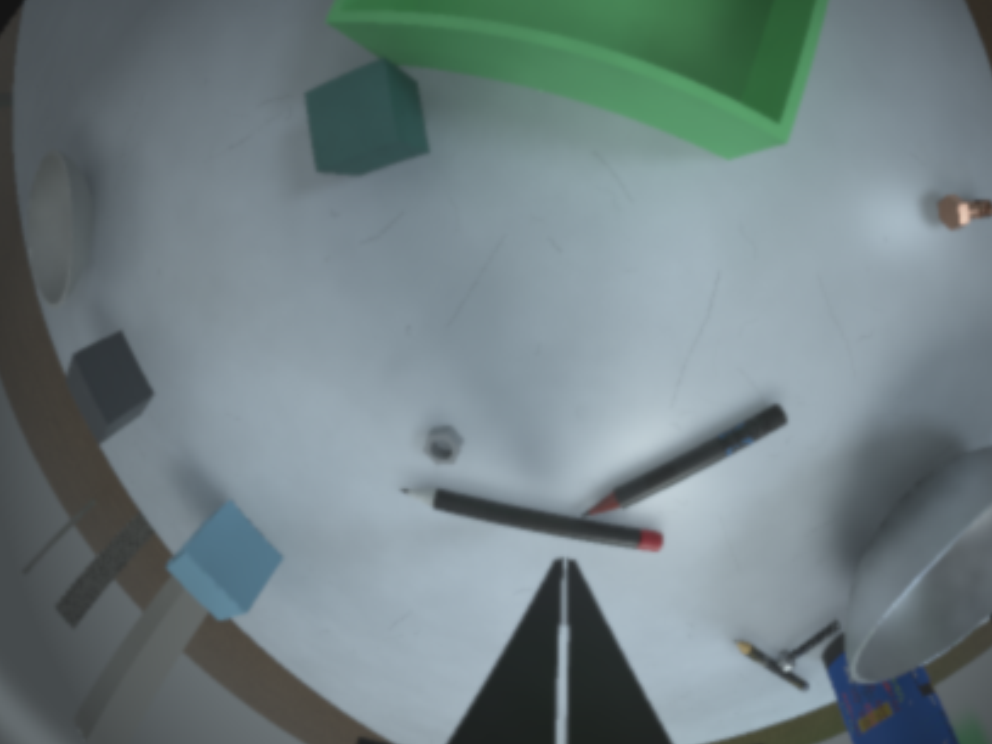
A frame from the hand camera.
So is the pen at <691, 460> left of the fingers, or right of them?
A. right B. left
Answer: A
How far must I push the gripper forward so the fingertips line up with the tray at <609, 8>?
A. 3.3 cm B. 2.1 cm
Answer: A
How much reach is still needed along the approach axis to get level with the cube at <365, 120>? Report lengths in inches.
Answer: 0.4 in.
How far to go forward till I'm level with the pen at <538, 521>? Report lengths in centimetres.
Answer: 2.0 cm.
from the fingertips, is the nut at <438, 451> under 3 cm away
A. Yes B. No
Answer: B
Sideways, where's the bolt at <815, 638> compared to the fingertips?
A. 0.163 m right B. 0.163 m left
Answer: A
